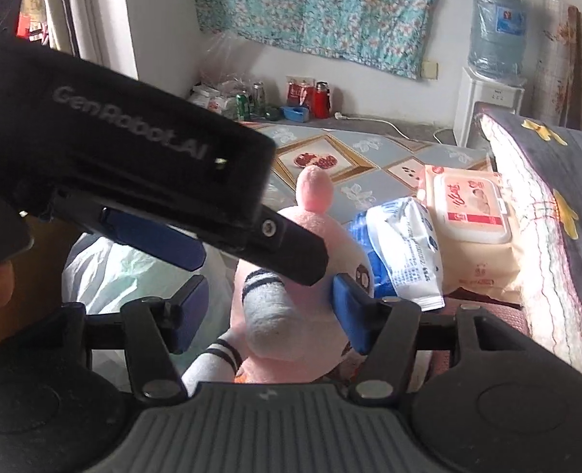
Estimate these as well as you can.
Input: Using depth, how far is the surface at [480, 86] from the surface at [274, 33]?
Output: 1.13 m
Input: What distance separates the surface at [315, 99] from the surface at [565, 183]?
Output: 1.67 m
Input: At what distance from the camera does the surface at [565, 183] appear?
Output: 0.36 m
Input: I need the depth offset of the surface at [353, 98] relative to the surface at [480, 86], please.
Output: 0.57 m
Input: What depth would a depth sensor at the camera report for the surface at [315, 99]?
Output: 1.87 m
